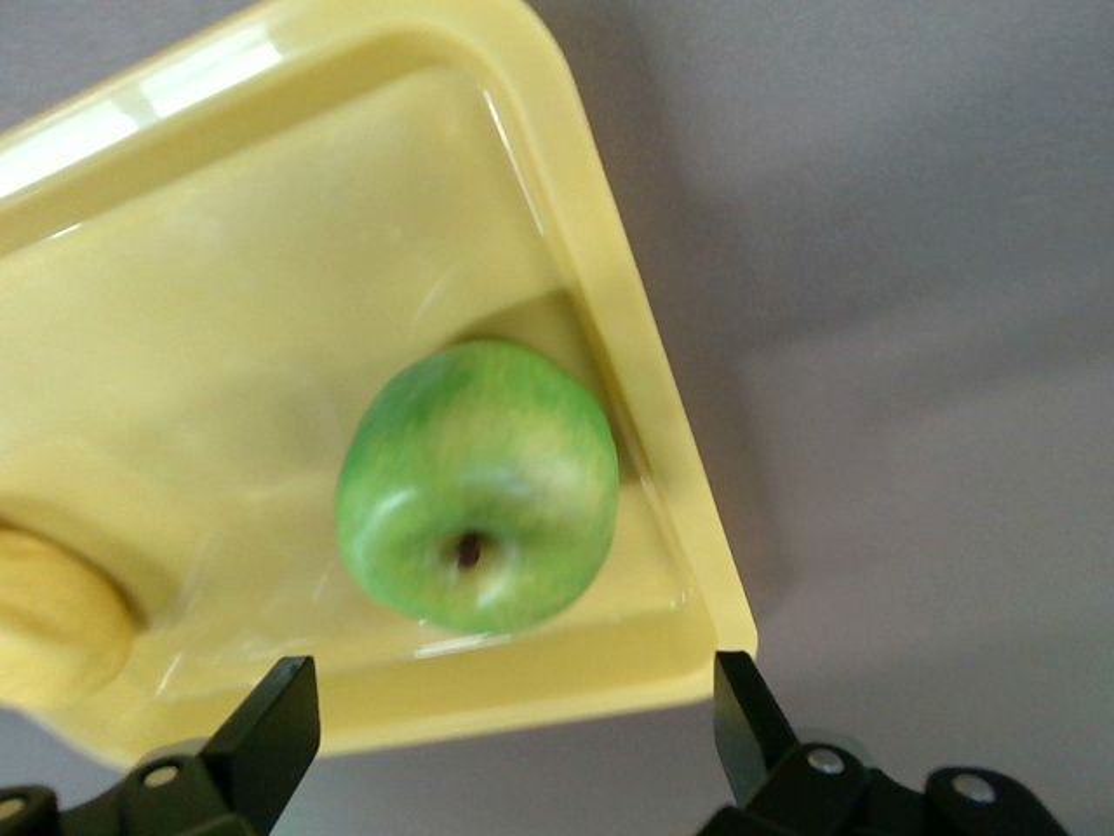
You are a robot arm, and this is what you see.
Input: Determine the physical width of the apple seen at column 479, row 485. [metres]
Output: Approximately 0.077 metres.
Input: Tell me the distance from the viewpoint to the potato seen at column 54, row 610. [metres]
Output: Approximately 0.273 metres.
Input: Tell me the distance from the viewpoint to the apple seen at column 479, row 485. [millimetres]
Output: Approximately 167 millimetres.
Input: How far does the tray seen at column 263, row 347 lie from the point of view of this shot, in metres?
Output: Approximately 0.223 metres.
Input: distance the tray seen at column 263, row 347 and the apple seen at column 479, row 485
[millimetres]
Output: Approximately 105 millimetres.
